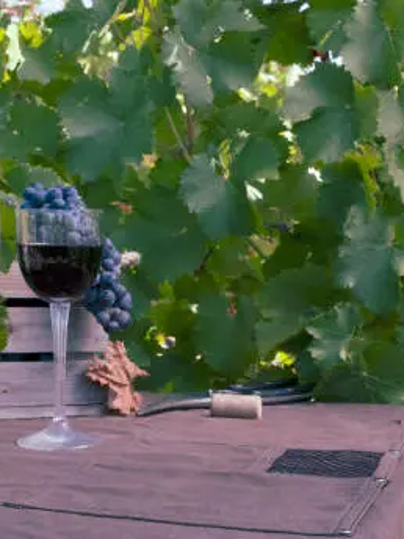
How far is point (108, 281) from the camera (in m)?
1.602
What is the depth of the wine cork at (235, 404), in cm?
159.4
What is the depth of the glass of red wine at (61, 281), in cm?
134.4
